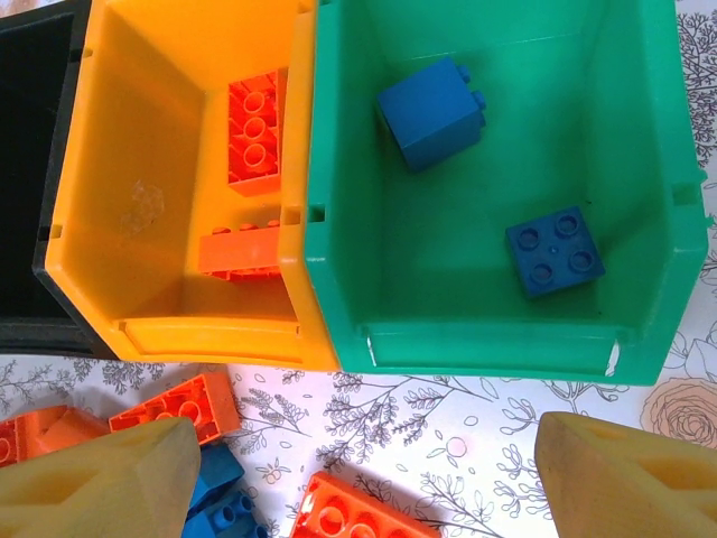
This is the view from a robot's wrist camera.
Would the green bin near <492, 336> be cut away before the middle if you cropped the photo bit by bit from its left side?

No

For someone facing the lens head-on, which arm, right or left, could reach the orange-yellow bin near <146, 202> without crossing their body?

Right

